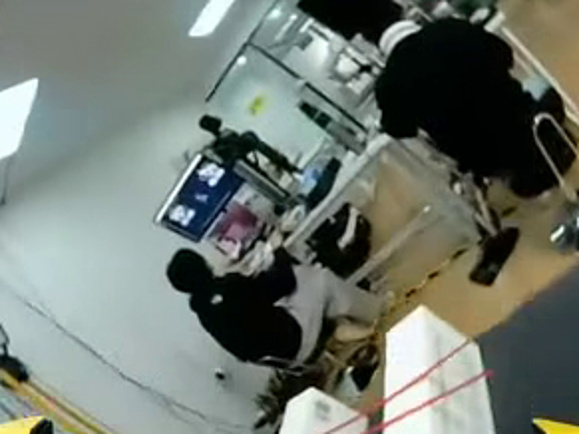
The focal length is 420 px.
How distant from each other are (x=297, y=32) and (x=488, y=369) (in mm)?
6071

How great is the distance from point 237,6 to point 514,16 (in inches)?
129.27

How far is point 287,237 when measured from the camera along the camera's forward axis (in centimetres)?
221.5

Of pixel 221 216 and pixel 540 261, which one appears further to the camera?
pixel 221 216

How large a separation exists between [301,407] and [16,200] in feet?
10.92

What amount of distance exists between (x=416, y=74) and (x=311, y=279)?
47.59 inches

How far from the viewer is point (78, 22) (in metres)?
2.29

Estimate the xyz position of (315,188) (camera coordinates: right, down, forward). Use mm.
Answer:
(126, -141, 2047)

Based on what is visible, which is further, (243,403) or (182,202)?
(243,403)

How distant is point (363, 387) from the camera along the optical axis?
215.2 cm

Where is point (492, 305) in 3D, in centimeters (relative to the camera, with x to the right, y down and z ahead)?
(86.7, 36.6, 161.5)

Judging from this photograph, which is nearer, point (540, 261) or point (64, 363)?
point (540, 261)

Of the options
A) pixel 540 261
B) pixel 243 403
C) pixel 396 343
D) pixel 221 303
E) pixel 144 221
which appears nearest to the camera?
pixel 396 343

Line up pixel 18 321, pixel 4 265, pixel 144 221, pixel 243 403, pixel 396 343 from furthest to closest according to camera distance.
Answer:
1. pixel 144 221
2. pixel 243 403
3. pixel 4 265
4. pixel 18 321
5. pixel 396 343

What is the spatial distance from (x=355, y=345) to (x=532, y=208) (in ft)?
4.18

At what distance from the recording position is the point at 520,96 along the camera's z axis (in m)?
1.21

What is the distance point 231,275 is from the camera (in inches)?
78.77

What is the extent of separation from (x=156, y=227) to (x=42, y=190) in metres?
1.12

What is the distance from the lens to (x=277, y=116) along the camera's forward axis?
620.8 cm

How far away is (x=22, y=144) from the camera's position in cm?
263.5

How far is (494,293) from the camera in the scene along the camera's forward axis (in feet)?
5.44

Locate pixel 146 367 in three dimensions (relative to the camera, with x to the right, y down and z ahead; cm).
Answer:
(-100.6, 103.8, 268.1)

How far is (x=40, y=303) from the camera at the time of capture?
2.50 meters
